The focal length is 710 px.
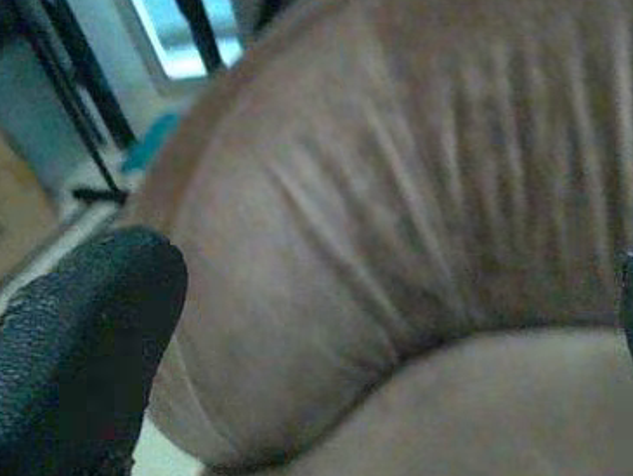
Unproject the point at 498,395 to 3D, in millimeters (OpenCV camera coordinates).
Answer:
(162, 140, 627)

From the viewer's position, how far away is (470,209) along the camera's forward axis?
2.086 ft

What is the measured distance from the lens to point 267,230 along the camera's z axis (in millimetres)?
605

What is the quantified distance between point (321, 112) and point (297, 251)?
4.89 inches

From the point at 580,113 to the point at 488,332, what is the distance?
0.766ft

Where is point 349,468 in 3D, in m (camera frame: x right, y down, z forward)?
(0.029, 0.198, 0.615)

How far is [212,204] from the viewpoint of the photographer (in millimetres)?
594

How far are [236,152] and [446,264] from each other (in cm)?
22.0

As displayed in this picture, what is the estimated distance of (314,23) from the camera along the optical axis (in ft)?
2.12

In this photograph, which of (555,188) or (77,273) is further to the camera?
(555,188)

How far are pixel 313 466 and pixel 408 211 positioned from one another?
243mm

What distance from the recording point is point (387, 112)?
0.63 m

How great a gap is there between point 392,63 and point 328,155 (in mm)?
101

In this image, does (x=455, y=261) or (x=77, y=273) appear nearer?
(x=77, y=273)

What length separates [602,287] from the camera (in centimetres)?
62.8

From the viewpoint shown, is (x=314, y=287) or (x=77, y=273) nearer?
(x=77, y=273)

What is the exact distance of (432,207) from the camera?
0.64m

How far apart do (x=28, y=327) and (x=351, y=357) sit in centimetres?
60.0

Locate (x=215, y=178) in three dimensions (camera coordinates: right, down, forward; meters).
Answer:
(-0.084, -0.050, 0.599)

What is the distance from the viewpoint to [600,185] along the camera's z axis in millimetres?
591

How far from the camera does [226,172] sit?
1.972ft
